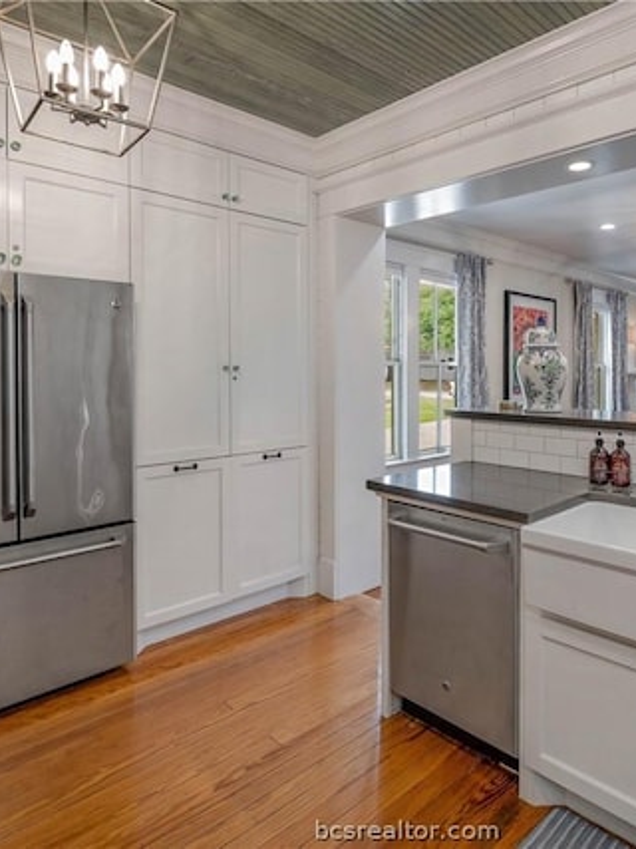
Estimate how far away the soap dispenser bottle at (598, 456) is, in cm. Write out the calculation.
Opposite edges: (599, 432), (599, 486)
True size ≈ 19.8 cm
Apparent size = 486 - 432 = 54 px
Focal length ≈ 610 px
Depth = focal length × true size / apparent size = 610 × 19.8 / 54 = 223.7 cm
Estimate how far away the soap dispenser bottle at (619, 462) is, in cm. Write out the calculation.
Opposite edges: (620, 436), (620, 488)
True size ≈ 18.8 cm
Apparent size = 488 - 436 = 52 px
Depth = focal length × true size / apparent size = 610 × 18.8 / 52 = 220.5 cm
